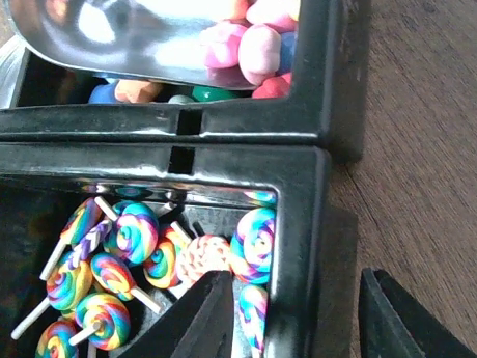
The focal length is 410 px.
Is the black tray located at column 321, row 113 sitting left or right of the scoop located at column 111, row 1 in the photo?
right
Using the scoop located at column 111, row 1 as the origin, is the black tray located at column 321, row 113 up or down along the image's vertical axis?
down
Answer farther or closer: relative to the camera, which way must the black tray located at column 321, row 113 move to reach the scoop located at column 111, row 1?
farther
